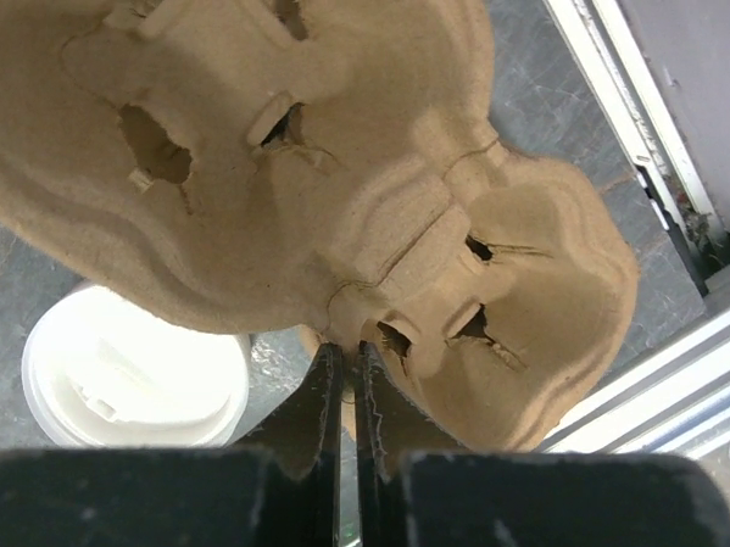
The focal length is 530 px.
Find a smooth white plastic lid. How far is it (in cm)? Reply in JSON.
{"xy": [133, 380], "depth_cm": 22.4}
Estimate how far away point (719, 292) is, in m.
0.291
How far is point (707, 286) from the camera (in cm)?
30.0
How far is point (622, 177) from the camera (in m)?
0.249
